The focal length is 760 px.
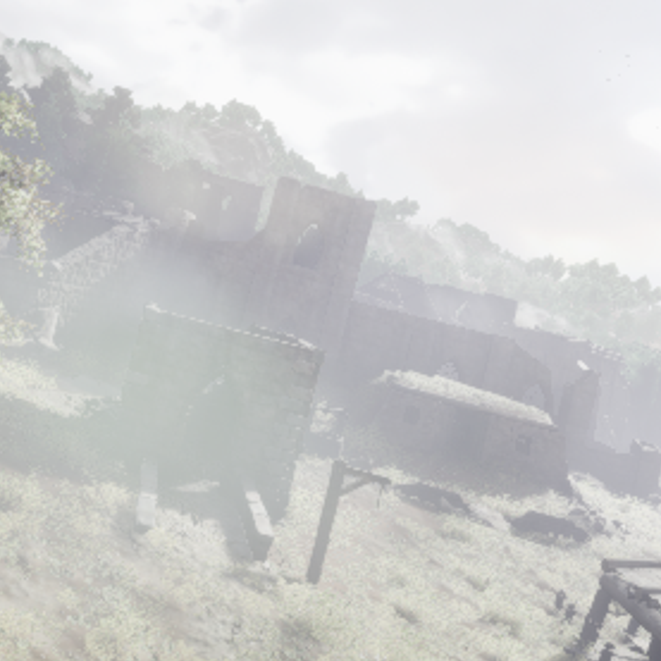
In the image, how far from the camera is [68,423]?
83.1ft

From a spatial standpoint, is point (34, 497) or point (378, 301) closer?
point (34, 497)

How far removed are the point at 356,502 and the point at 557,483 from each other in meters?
13.1

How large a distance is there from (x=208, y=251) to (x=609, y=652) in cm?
2838

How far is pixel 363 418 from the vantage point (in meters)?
40.0

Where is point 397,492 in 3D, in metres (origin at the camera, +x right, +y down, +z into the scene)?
(2.39, 6.58, 33.99)

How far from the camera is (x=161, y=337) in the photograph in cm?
2433

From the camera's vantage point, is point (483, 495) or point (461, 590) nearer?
point (461, 590)

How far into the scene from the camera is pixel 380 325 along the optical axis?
4738cm

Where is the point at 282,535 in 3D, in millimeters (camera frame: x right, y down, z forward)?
(-1719, 6312, 24931)

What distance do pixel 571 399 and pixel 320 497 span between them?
80.2ft

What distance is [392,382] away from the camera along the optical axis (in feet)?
132

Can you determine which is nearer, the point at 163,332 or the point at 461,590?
the point at 163,332

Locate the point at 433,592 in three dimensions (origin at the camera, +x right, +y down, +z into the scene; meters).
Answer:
(2.74, 7.74, 25.17)

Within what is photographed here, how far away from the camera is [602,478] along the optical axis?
50.8 metres

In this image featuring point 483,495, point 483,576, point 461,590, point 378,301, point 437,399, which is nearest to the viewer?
point 461,590

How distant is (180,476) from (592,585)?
16000mm

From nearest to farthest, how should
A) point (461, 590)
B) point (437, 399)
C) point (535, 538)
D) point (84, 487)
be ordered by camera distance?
point (84, 487) → point (461, 590) → point (535, 538) → point (437, 399)

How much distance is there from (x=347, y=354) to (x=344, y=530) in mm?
19812

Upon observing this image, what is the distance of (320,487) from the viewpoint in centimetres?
3176

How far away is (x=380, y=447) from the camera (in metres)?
37.8

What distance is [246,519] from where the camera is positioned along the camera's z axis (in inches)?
891

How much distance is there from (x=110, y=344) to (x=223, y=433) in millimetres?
12189
